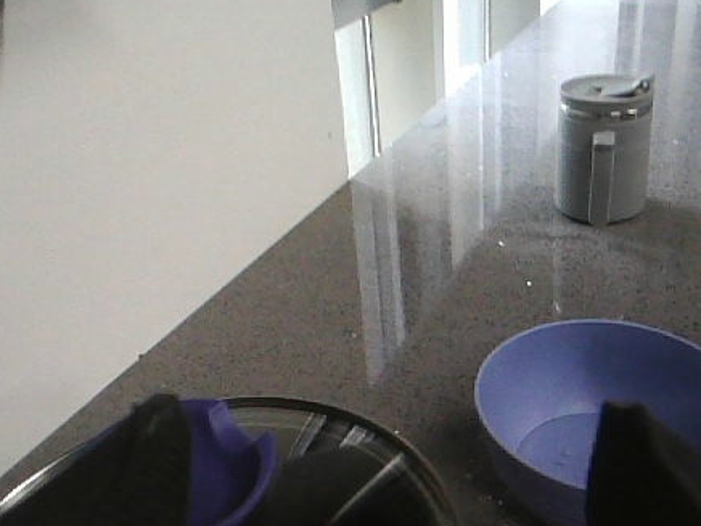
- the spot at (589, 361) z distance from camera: 49.9 cm
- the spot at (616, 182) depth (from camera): 71.3 cm
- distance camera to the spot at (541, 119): 99.9 cm
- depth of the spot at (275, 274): 71.2 cm
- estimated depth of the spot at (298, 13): 74.0 cm
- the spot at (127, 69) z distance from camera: 55.5 cm
